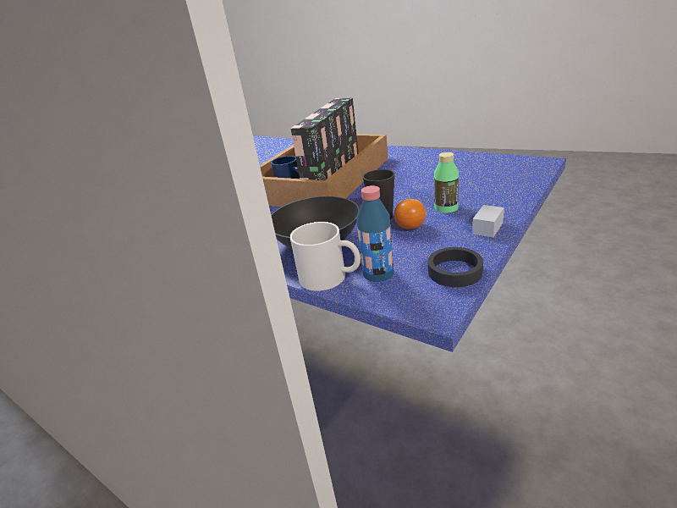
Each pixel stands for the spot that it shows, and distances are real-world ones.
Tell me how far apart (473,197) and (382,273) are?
38.9 cm

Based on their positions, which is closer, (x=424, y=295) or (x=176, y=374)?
(x=176, y=374)

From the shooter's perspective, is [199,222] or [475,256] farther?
[475,256]

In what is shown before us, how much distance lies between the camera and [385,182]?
922mm

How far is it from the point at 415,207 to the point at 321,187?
0.250m

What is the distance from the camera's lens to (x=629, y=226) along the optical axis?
1984 mm

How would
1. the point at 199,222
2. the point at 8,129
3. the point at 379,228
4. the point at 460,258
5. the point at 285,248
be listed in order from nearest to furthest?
the point at 199,222 → the point at 8,129 → the point at 379,228 → the point at 460,258 → the point at 285,248

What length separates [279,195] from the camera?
43.49 inches

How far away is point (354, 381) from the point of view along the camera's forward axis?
4.584ft

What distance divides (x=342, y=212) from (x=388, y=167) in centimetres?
37.7

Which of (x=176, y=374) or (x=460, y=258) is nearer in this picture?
(x=176, y=374)

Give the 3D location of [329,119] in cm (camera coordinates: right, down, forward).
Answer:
(-2.2, -33.7, 109.2)

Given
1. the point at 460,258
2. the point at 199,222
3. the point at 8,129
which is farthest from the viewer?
the point at 460,258

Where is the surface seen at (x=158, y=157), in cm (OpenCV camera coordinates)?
(-10.4, -5.6, 25.2)

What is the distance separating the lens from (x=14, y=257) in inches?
21.70

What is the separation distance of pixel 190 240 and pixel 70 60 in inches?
4.91

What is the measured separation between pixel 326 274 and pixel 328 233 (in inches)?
3.42

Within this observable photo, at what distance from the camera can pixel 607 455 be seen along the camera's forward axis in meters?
1.085

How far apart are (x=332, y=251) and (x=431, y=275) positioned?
17.7 cm

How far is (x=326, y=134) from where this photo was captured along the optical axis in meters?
1.079

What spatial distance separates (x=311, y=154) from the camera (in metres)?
1.039

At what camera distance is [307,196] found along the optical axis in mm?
1066

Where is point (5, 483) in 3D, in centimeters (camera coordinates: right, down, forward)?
(-94.6, 65.1, 123.7)
